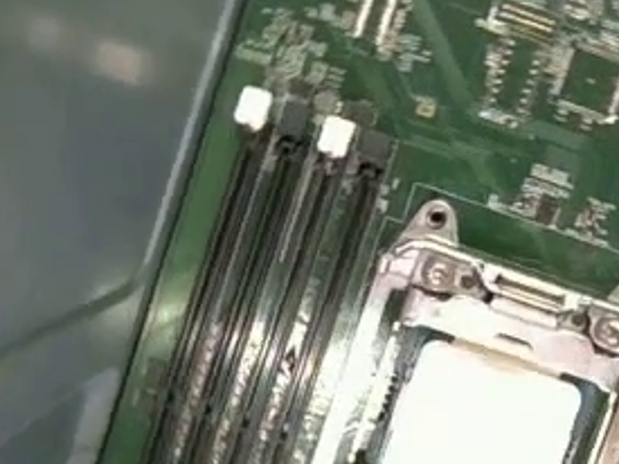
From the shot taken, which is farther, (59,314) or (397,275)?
(397,275)

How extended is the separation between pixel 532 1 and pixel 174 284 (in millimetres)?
118

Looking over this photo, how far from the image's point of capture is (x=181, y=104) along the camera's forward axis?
0.722 ft

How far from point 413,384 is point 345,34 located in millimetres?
91

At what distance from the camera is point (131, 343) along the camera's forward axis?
24.6 cm

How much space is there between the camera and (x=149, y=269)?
239mm

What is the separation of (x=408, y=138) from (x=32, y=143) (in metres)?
0.11

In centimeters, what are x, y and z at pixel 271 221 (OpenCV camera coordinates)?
(-0.9, -0.3, 23.3)

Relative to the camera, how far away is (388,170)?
0.23m

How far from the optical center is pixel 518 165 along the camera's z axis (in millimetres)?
226

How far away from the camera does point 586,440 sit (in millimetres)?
227

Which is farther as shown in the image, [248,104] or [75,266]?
[248,104]

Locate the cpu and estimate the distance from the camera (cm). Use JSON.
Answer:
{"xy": [482, 422], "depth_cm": 22.6}

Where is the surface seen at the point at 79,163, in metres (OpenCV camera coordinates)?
(-0.042, -0.013, 0.172)

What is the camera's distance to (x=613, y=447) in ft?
0.75

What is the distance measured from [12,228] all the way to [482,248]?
12.0 centimetres

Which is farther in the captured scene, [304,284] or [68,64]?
[304,284]

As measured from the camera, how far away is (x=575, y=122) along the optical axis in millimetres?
222

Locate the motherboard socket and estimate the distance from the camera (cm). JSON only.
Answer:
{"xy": [404, 309], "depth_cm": 22.8}
